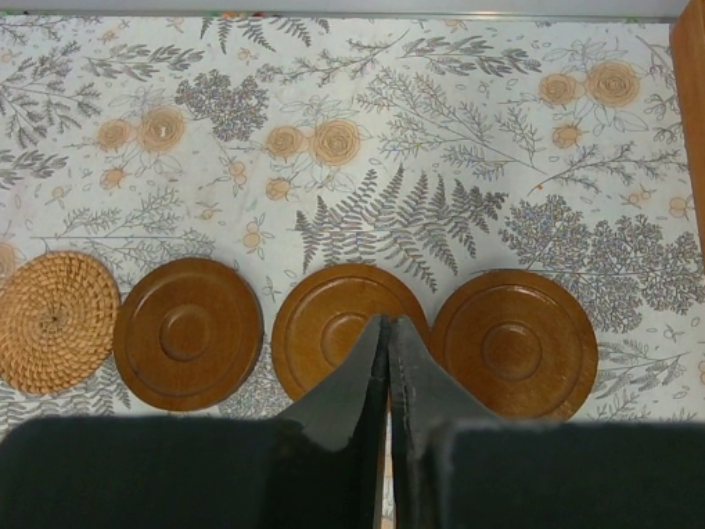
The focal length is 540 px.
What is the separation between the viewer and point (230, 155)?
17.11 inches

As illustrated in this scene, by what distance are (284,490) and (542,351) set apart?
1.129 ft

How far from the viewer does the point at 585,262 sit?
366 millimetres

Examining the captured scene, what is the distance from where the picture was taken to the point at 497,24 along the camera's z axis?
0.422 m

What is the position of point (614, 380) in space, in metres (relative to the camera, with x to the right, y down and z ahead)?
(0.172, 0.076, 0.345)

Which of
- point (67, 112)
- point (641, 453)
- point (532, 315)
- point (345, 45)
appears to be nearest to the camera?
point (641, 453)

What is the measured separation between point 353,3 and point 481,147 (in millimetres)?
170

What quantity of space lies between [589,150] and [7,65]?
0.497 m

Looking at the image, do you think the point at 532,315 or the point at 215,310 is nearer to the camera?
the point at 532,315

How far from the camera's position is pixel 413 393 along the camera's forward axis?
0.295 feet

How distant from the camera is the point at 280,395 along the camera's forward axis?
38.2 centimetres

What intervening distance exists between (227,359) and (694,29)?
0.397 meters

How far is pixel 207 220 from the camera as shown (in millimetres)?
424

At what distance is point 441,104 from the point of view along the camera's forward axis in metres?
0.414

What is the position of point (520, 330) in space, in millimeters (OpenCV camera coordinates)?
(112, 44, 356)

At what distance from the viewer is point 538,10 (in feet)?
1.378

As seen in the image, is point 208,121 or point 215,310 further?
point 208,121

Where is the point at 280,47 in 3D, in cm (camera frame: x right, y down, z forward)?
(-5.9, -17.9, 45.1)

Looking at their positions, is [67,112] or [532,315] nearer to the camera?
[532,315]

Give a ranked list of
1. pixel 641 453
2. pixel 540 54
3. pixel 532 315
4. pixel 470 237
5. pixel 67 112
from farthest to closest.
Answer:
pixel 67 112, pixel 540 54, pixel 470 237, pixel 532 315, pixel 641 453

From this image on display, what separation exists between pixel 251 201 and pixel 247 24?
0.528ft

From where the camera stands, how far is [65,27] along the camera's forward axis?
495mm

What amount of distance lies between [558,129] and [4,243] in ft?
1.452
